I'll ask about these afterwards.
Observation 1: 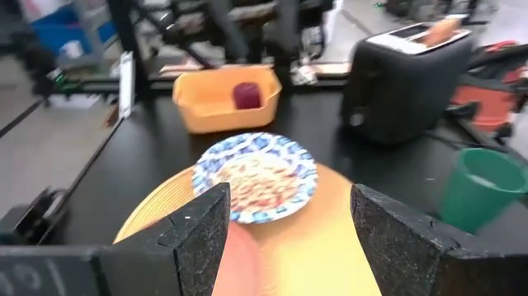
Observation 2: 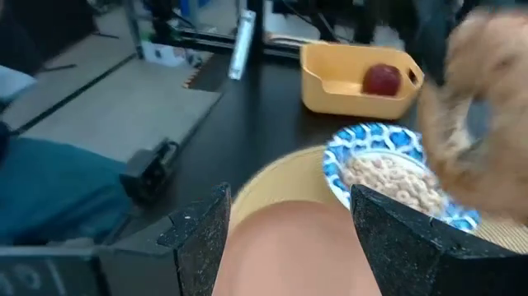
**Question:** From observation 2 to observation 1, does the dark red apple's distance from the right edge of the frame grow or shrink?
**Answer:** grow

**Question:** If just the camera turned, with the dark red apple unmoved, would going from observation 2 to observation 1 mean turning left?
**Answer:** no

